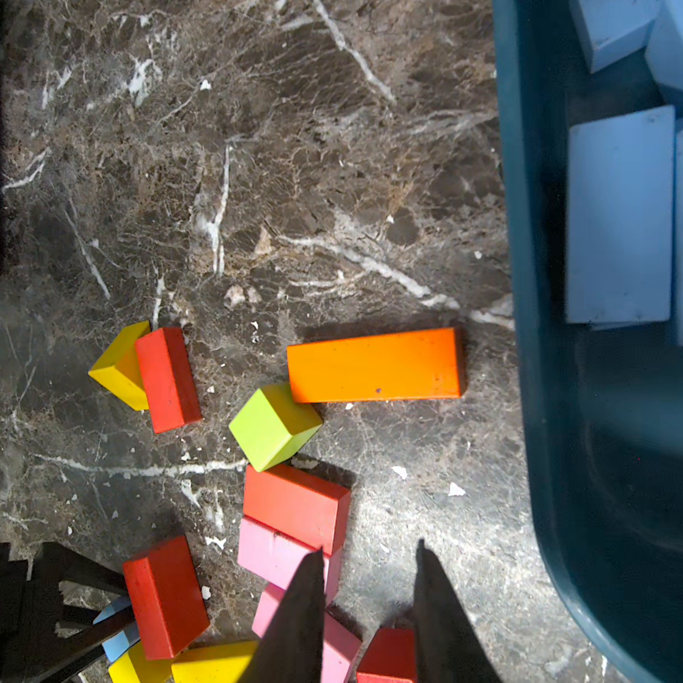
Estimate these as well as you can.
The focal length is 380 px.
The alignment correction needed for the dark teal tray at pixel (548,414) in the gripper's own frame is 5.0 cm to the right and 2.6 cm up.
